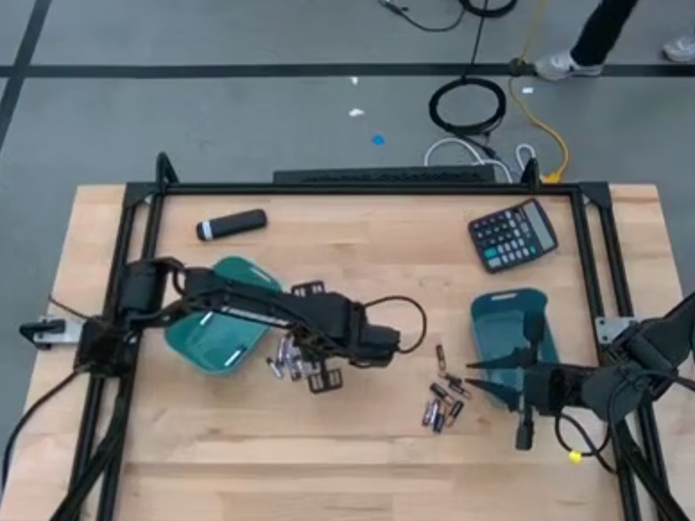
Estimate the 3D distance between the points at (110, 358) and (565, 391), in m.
0.680
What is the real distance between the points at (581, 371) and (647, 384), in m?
0.079
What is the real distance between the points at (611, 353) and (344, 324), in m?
0.341
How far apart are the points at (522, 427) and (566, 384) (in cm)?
8.1
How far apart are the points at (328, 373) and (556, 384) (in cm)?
36.8
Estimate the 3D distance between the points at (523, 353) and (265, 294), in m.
0.352
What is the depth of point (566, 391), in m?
0.738
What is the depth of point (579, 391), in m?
0.733
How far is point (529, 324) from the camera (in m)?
0.761
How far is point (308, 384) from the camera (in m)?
0.931
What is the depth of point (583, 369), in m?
0.747
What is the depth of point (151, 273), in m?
0.722
